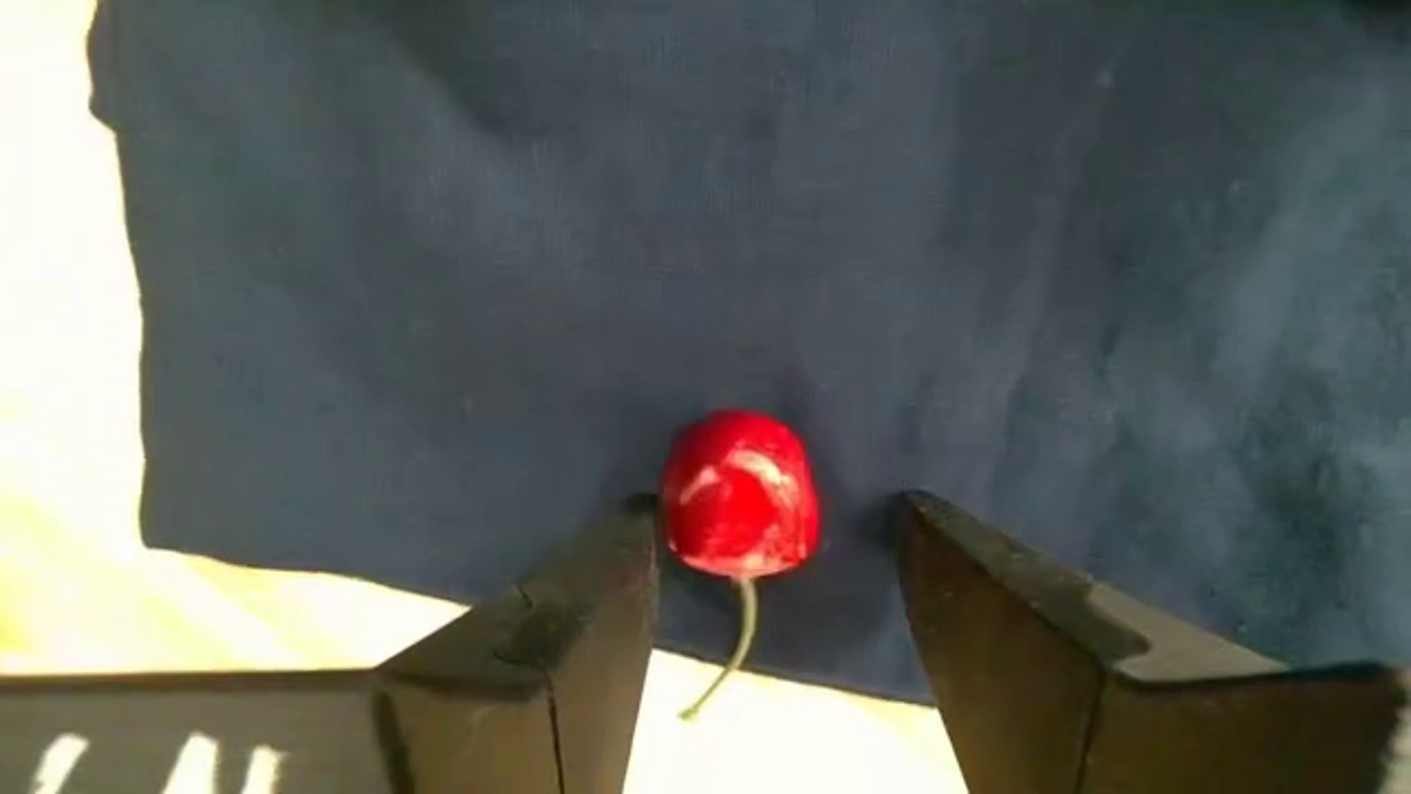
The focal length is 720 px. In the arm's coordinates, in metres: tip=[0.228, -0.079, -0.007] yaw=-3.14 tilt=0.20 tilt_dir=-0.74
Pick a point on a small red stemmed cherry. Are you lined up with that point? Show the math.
Small red stemmed cherry: pixel (741, 495)
Spot straight below the gripper: (789, 521)
Error right in the image: about -0.006 m
Error up in the image: about 0.008 m
Image right, in the arm's axes = (cos(yaw), sin(yaw)) = (cos(-3.14), sin(-3.14)) = (-1.000, -0.002)
Image up, in the arm's axes = (-sin(yaw), cos(yaw)) = (0.002, -1.000)
Move = error right * image right + error up * image up = -0.006 * (-1.000, -0.002) + 0.008 * (0.002, -1.000) = (0.006, -0.008) m
Target = tip + move = (0.228, -0.079) + (0.006, -0.008) = (0.234, -0.087) m
Distance to move = sqrt(0.006^2 + (-0.008)^2) = 0.010 m
Lined up (within 0.02 m)? 0.010 < 0.02, so yes
